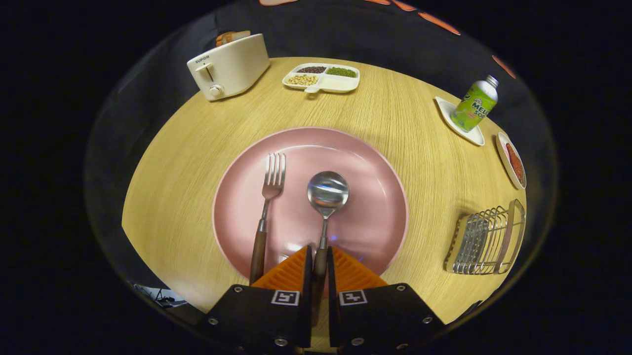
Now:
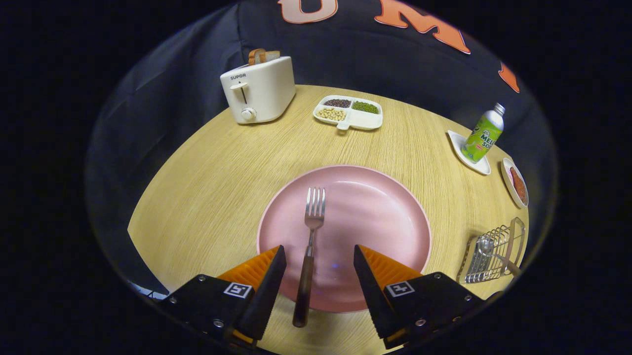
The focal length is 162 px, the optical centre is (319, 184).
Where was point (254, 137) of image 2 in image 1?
[222, 111]
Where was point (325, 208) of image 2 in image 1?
[285, 176]
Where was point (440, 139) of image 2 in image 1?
[426, 104]
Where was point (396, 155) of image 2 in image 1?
[372, 118]
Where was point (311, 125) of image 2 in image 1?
[280, 92]
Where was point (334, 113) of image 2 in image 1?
[305, 79]
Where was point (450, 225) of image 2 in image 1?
[436, 197]
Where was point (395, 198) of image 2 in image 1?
[366, 163]
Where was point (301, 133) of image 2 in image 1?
[269, 101]
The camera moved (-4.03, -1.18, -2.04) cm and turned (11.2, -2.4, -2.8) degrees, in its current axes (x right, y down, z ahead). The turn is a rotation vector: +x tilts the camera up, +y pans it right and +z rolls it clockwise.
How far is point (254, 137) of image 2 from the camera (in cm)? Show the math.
Same point in image 1: (222, 111)
Lens distortion: too large to triangulate
Depth: about 31.5 cm
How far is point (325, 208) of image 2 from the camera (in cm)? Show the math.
Same point in image 1: (285, 176)
Lens distortion: small
With the camera's turn undone = (285, 176) rotated by (-11.2, 2.4, 2.8) degrees = (291, 206)
Shift in x = 291 - 325 = -34 px
Pixels from centre = 291 - 319 = -28 px
Depth = (focal length * move right - pixels from centre * move ahead) / shift = (162 * (-4.03) - (-28) * (-2.04)) / (-34) = (-652.86 - 57.12) / (-34) = -709.98 / (-34) = 20.9 cm
